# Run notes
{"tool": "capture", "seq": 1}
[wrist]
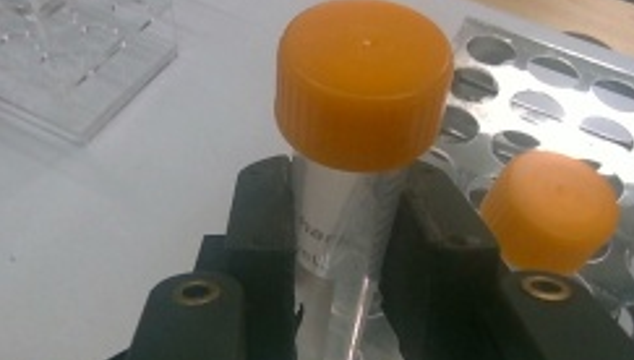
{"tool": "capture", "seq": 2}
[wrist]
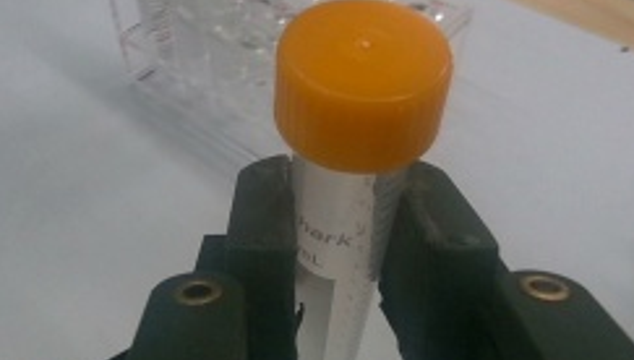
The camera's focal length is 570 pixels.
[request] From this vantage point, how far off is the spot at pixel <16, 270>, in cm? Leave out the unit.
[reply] 23.4
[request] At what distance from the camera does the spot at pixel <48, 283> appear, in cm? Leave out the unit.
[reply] 23.1
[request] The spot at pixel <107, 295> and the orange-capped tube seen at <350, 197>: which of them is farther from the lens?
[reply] spot at pixel <107, 295>
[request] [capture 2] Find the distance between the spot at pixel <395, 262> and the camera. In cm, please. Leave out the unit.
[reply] 8.9
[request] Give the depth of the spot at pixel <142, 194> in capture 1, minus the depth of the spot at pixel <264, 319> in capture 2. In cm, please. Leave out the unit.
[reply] 17.4
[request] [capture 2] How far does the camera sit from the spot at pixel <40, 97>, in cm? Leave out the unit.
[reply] 30.6
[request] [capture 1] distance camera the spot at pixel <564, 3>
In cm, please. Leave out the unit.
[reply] 41.7
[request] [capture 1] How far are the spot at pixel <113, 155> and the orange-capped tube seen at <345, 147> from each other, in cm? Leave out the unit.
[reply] 22.5
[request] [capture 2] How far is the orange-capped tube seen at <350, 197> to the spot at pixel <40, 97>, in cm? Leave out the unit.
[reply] 28.4
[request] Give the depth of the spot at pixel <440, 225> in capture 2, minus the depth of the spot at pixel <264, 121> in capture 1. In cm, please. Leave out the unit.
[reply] -20.7
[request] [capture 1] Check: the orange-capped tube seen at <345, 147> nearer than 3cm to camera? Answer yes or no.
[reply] No.
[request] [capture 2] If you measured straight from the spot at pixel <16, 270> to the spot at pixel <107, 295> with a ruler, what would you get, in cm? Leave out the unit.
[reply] 4.3
